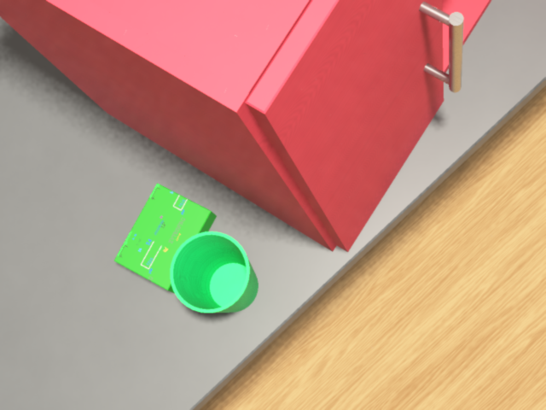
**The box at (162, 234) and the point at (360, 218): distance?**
8.4 inches.

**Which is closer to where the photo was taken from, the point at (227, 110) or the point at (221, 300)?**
The point at (227, 110).

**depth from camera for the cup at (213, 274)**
40.6 inches.

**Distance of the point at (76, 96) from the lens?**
43.7 inches.

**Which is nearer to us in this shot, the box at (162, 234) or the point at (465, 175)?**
The box at (162, 234).

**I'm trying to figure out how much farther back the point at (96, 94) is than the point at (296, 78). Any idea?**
15.5 inches.

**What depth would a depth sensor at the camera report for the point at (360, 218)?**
38.3 inches.

